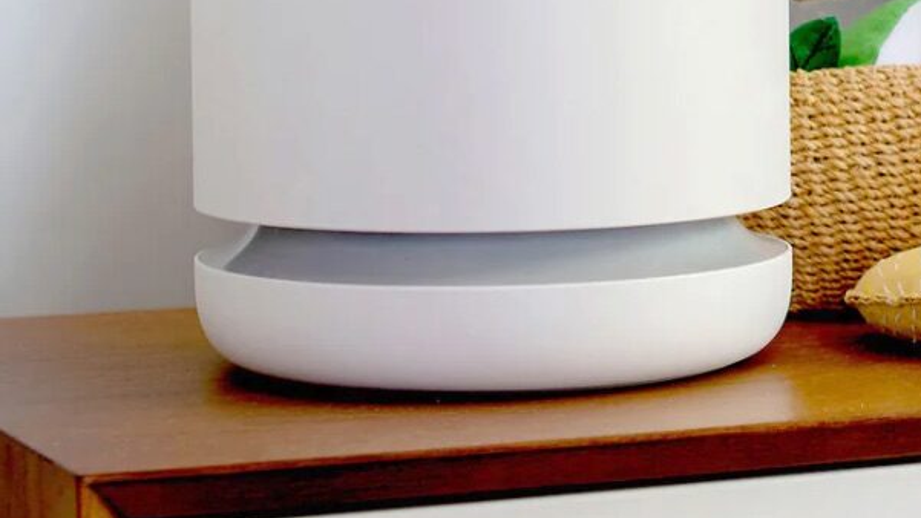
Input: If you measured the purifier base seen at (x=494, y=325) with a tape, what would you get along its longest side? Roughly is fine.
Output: About 0.19 m
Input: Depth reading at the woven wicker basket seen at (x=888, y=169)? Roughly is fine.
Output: About 1.03 m
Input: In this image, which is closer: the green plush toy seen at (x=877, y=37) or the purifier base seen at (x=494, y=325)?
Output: The purifier base
